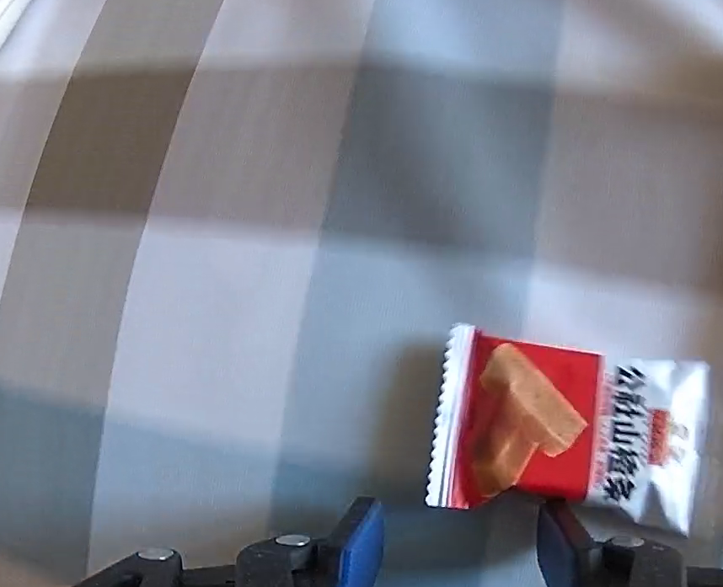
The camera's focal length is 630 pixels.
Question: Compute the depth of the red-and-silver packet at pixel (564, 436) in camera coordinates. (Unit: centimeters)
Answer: 13.9

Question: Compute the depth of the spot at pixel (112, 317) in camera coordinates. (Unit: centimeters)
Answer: 19.9

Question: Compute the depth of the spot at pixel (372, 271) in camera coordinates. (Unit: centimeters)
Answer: 18.2

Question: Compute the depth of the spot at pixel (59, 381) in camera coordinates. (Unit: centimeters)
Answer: 19.9

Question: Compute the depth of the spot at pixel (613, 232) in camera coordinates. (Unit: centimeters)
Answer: 16.9

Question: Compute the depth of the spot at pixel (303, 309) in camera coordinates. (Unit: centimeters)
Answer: 18.4

